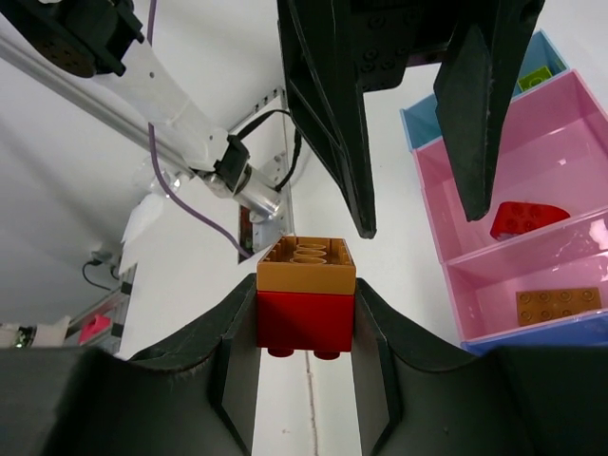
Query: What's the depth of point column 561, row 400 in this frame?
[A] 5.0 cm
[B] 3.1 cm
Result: [B] 3.1 cm
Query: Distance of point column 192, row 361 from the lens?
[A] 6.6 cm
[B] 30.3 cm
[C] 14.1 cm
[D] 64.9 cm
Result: [A] 6.6 cm
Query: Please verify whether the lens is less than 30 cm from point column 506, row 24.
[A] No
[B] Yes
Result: [B] Yes
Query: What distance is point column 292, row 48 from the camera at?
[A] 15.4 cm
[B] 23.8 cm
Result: [A] 15.4 cm
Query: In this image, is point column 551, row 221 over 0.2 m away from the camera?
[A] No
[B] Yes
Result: [B] Yes
